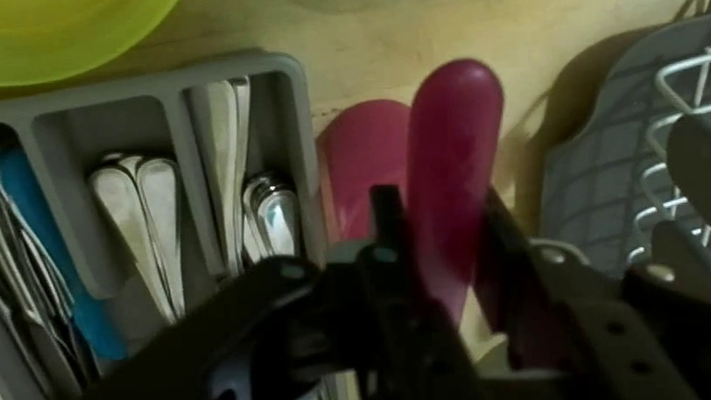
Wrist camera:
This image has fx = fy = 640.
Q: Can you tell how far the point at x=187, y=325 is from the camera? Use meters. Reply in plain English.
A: The depth of the point at x=187, y=325 is 0.104 m.
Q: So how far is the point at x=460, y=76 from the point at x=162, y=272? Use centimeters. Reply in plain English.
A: The point at x=162, y=272 lies at a distance from the point at x=460, y=76 of about 27.2 cm.
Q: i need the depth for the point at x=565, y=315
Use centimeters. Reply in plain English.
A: The point at x=565, y=315 is at a depth of 10.4 cm.
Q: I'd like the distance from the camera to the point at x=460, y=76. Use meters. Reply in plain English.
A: The distance between the lens and the point at x=460, y=76 is 0.136 m.
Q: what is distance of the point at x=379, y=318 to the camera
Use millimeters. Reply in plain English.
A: The point at x=379, y=318 has a depth from the camera of 105 mm.
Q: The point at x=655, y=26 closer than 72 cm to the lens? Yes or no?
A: Yes
